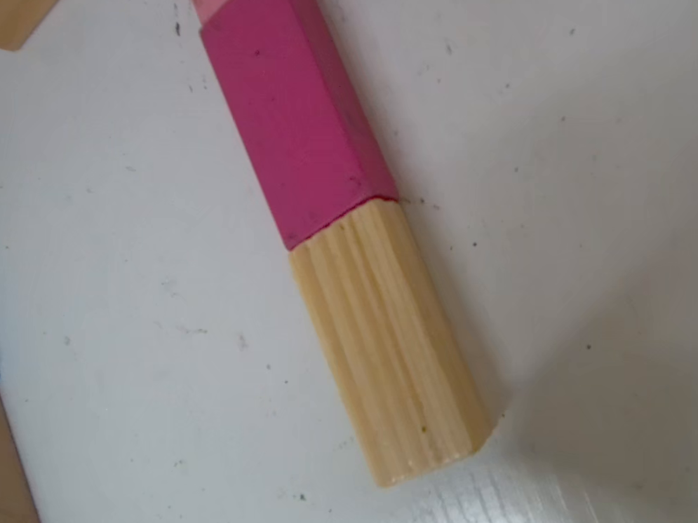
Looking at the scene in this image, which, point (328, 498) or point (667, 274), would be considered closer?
point (667, 274)

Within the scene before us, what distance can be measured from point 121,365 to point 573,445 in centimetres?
16.0

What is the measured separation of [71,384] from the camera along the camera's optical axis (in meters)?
0.208

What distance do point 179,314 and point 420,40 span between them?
0.372 ft

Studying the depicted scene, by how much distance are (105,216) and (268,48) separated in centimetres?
9.5

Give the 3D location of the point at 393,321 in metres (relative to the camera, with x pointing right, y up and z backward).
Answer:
(0.012, -0.014, -0.117)

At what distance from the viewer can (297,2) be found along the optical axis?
133 millimetres

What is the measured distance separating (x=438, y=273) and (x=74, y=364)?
0.153 m

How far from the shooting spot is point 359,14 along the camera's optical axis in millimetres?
141

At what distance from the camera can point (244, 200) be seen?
0.160 m

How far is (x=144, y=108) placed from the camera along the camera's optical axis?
18.3cm

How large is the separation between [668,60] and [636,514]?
0.101m

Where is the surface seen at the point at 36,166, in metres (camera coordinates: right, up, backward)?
(-0.115, 0.032, -0.216)

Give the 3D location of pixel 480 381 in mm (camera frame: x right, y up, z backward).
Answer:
(36, -30, -121)

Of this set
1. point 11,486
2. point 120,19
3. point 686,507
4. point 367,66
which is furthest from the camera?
point 11,486

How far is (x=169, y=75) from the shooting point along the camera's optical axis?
177mm

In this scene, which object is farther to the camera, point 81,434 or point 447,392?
point 81,434

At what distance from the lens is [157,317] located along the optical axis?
0.180 metres

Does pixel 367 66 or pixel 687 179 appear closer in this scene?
pixel 687 179

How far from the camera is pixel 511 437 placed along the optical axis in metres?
0.117

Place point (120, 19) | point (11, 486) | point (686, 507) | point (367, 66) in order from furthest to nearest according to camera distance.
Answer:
1. point (11, 486)
2. point (120, 19)
3. point (367, 66)
4. point (686, 507)

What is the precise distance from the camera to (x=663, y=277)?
0.315 feet

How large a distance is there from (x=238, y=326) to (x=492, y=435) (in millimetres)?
87
